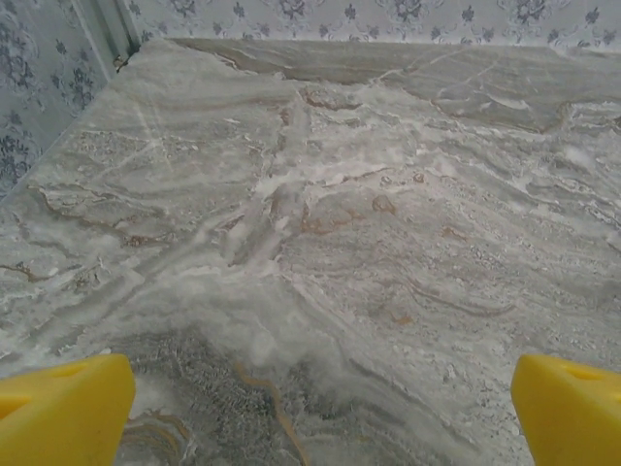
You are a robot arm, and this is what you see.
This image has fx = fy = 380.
1. What is the true 3D distance from the point at column 255, row 331 to the point at column 84, row 446? No need to be exact.
I'd say 10 cm.
2. Which is at less depth: the point at column 300, row 153 or the point at column 255, row 331?
The point at column 255, row 331 is closest.
3. Which of these two is further from the camera: the point at column 84, row 446, the point at column 171, row 394?
The point at column 171, row 394, it's more distant.
4. How far would I have to move to get from the point at column 81, row 83 to the point at column 171, row 394 in a straight line? No need to be exact.
Best guess: 32 cm.
5. Give me the range from the camera to the point at column 204, row 441. No need to be exact.
I'd say 14 cm.
